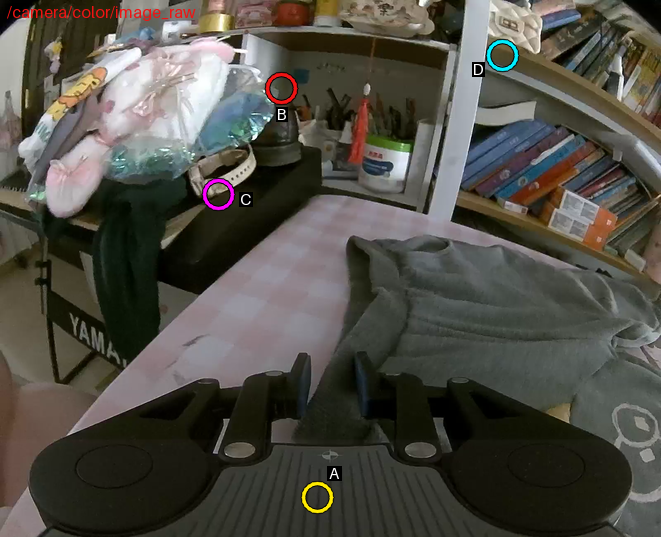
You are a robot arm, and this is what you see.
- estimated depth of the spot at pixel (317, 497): 5 centimetres
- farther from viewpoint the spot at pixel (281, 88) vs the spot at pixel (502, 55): The spot at pixel (281, 88)
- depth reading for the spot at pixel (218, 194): 35 centimetres
